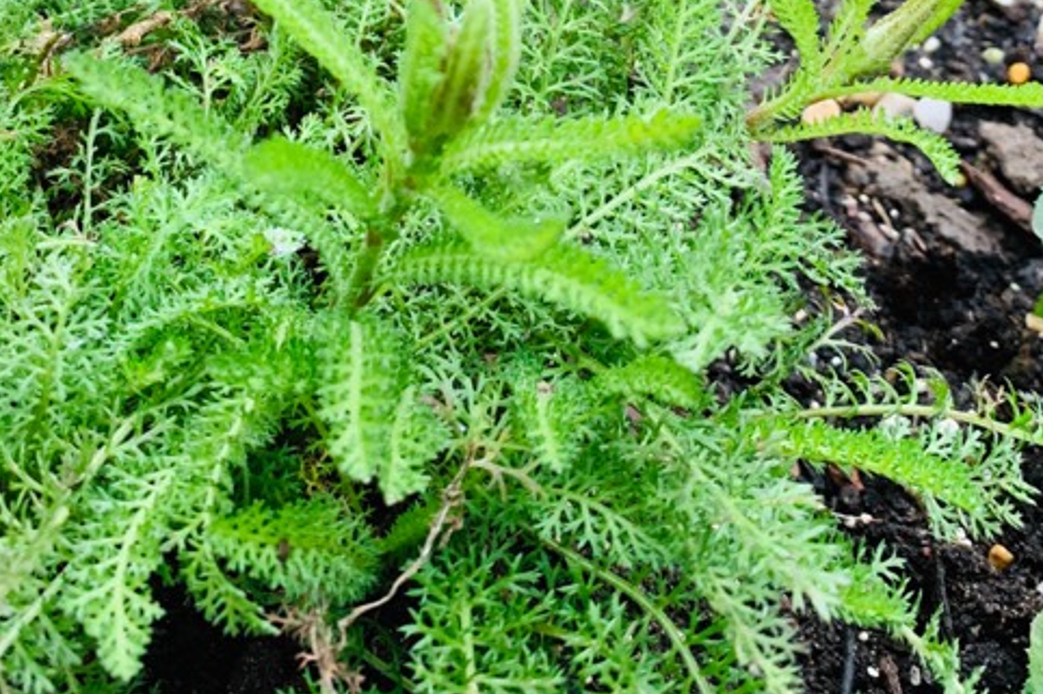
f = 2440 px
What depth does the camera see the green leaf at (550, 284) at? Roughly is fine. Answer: 0.46 metres
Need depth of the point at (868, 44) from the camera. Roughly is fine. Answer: 0.53 metres
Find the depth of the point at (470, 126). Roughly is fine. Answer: 0.46 metres
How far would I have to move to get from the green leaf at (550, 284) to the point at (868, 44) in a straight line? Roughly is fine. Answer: 0.12 metres
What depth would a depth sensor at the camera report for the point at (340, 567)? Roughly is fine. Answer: 0.48 metres
